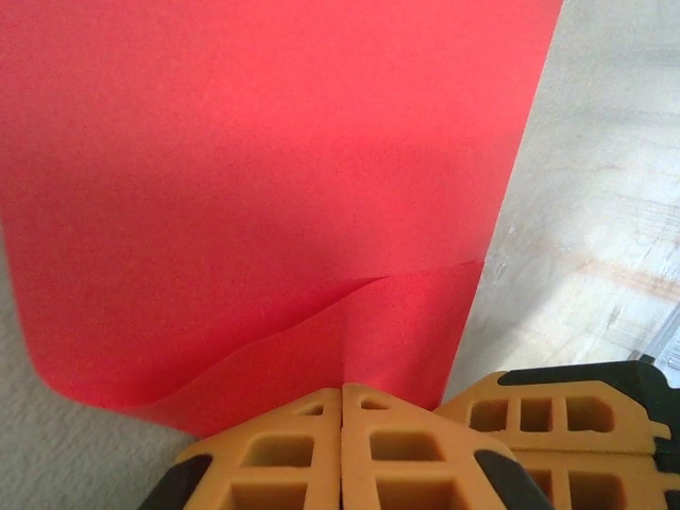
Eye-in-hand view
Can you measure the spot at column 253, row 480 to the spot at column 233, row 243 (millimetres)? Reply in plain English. Measured point to point, the spot at column 253, row 480 and the spot at column 233, row 243 are 35 mm apart.
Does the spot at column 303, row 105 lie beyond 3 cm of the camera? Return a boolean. true
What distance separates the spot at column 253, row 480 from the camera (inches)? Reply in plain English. The distance from the camera to the spot at column 253, row 480 is 2.3 in.
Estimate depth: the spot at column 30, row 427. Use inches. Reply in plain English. In camera coordinates, the spot at column 30, row 427 has a depth of 2.1 in.
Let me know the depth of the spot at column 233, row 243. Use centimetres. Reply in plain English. The estimated depth of the spot at column 233, row 243 from the camera is 6.4 cm.
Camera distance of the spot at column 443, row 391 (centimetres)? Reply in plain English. Measured from the camera, the spot at column 443, row 391 is 12.9 cm away.
